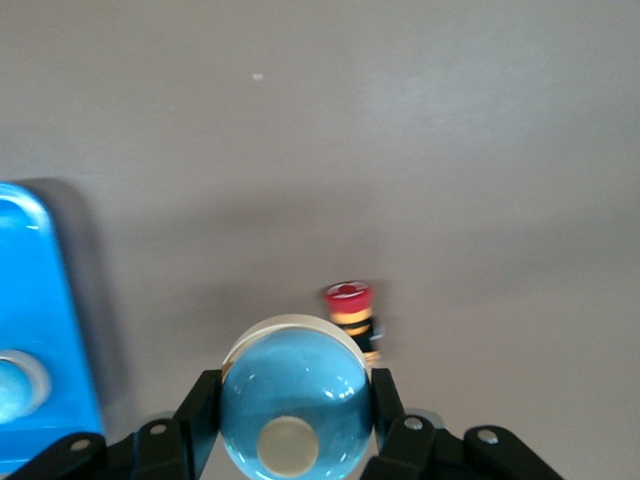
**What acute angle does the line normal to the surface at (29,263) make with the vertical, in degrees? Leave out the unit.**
1

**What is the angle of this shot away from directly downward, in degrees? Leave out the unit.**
12

